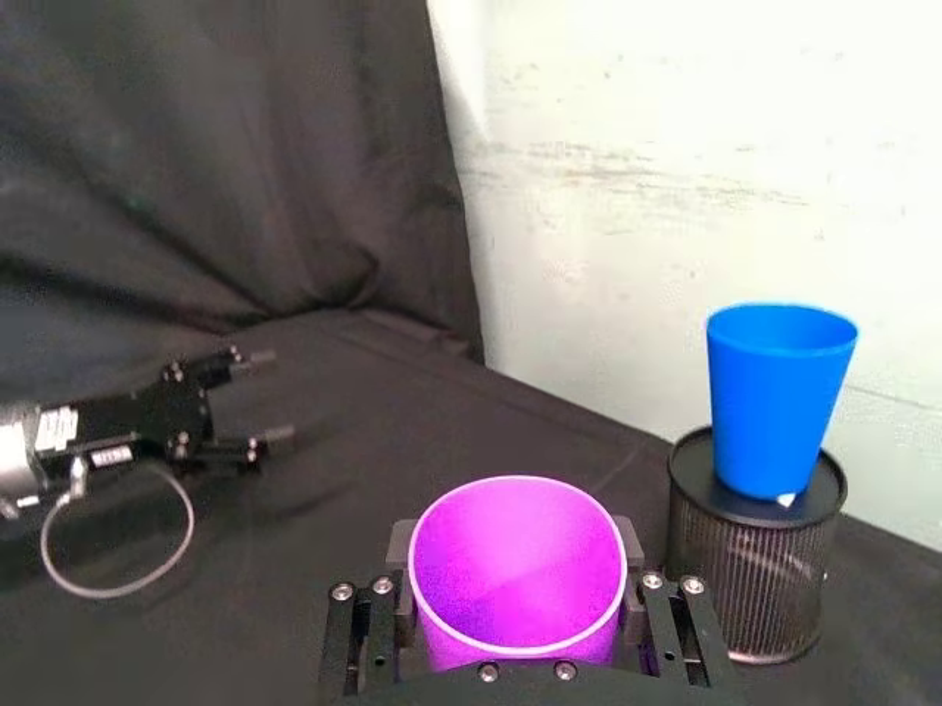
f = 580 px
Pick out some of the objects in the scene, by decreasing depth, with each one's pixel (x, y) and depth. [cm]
black ribbed cylinder: [763, 564]; 27.4 cm
blue plastic cup: [777, 371]; 24.3 cm

